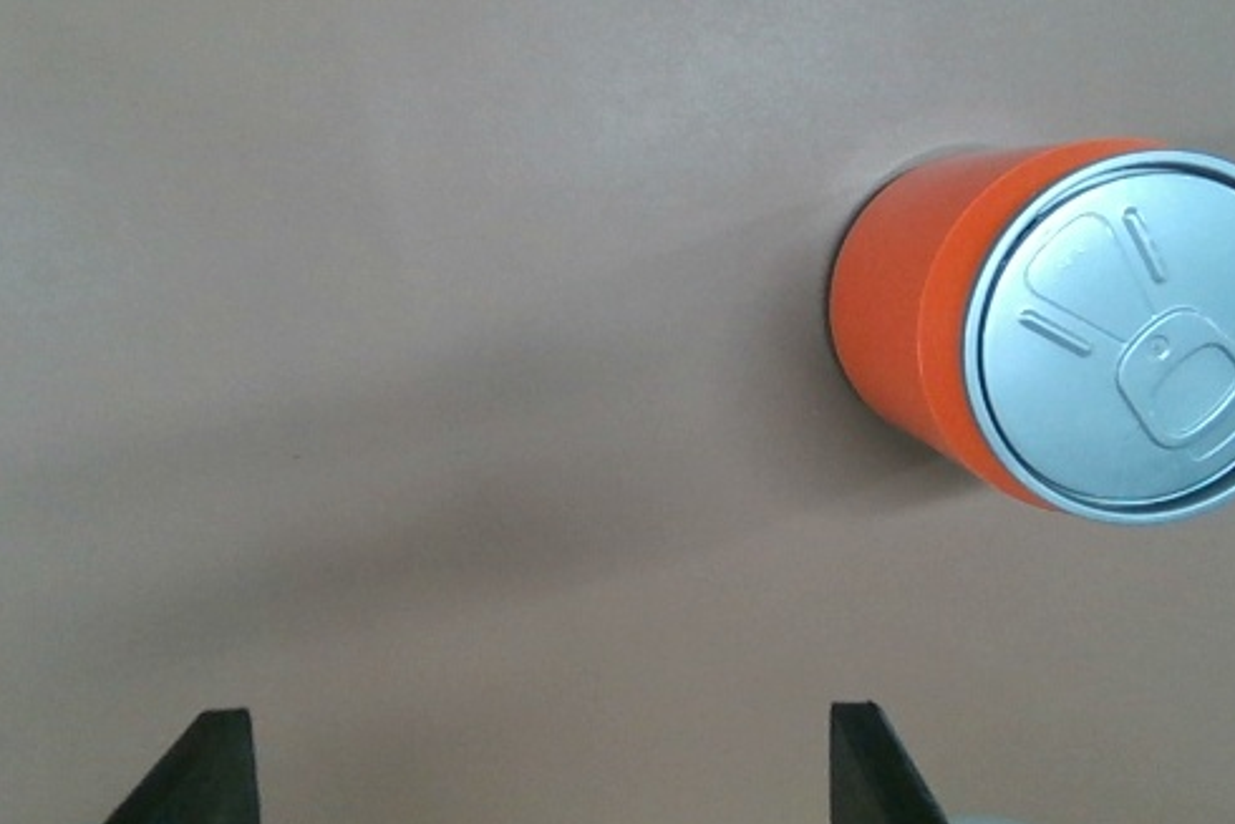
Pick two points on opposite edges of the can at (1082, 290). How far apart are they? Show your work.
True span ≈ 16.8 cm
Opposite edges: (1082, 142), (1082, 515)
Apparent span = 515 - 142 = 373 px
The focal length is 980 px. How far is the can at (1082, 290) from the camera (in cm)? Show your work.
Depth = focal length × true span / apparent span = 980 × 16.8 / 373 = 44.1 cm
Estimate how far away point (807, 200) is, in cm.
61.2
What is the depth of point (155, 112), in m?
0.59
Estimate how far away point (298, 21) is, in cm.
58.6
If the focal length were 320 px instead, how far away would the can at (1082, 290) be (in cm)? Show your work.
Depth = focal length × true span / apparent span = 320 × 16.8 / 373 = 14.4 cm
